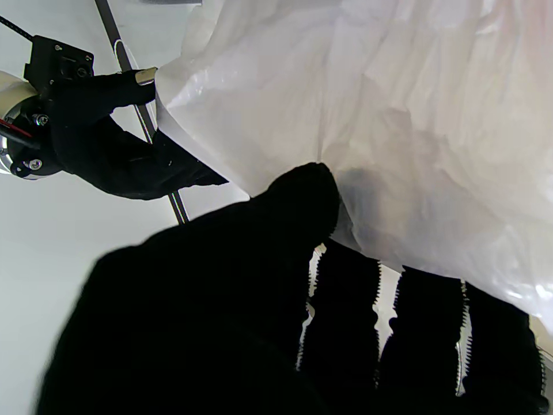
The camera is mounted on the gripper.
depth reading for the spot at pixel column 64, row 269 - 107.1 cm
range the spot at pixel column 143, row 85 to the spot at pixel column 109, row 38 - 107.7 cm
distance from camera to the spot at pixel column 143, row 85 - 20.8 cm
